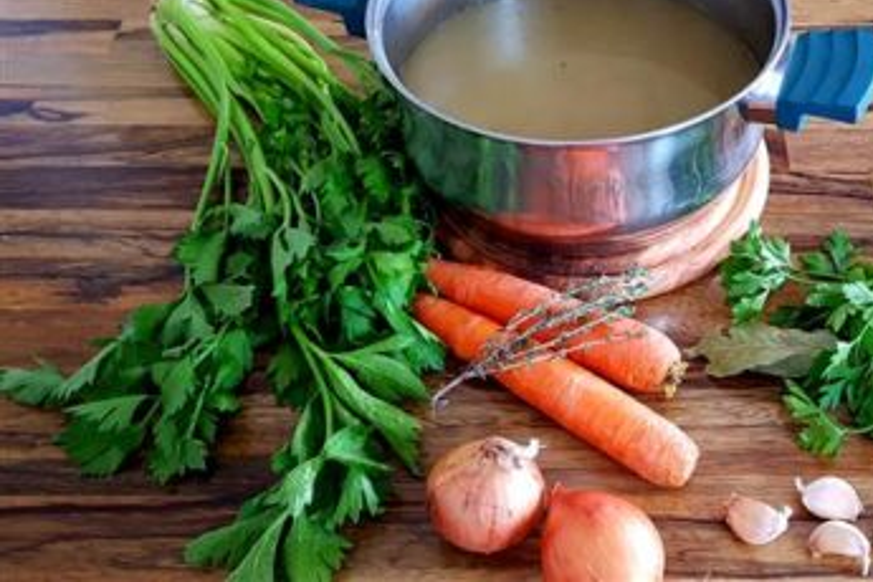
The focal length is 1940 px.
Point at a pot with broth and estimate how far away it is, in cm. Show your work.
Location: (578, 61)
Endpoints: (401, 67), (752, 59)
Size in the image = √((752 - 401)² + (67 - 59)²) = 351 px
Physical size ≈ 19.7 cm
Distance = focal length · physical size / size in the image = 1940 · 19.7 / 351 = 108.9 cm
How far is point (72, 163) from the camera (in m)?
1.142
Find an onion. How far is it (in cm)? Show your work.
Location: (487, 494)
Endpoints: (436, 530), (537, 454)
Size in the image = √((537 - 436)² + (530 - 454)²) = 126 px
Physical size ≈ 6.0 cm
Distance = focal length · physical size / size in the image = 1940 · 6.0 / 126 = 92.4 cm
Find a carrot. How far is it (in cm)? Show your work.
Location: (573, 398)
Endpoints: (413, 302), (692, 471)
Size in the image = √((692 - 413)² + (471 - 302)²) = 326 px
Physical size ≈ 16.6 cm
Distance = focal length · physical size / size in the image = 1940 · 16.6 / 326 = 98.8 cm
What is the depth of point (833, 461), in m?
0.985
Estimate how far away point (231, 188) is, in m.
1.112
